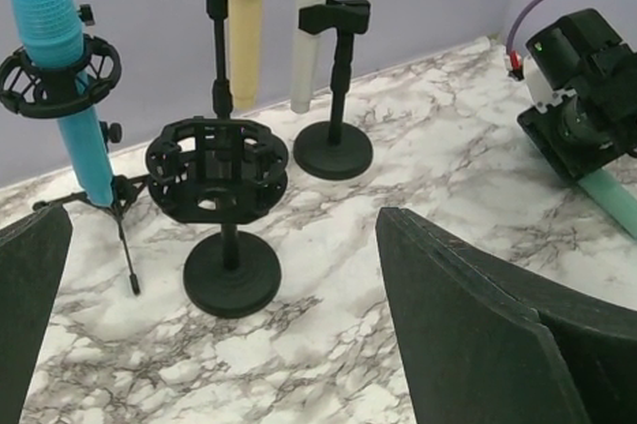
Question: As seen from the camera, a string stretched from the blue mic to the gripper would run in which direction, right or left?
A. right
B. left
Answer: A

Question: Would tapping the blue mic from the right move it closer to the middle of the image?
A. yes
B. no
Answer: B

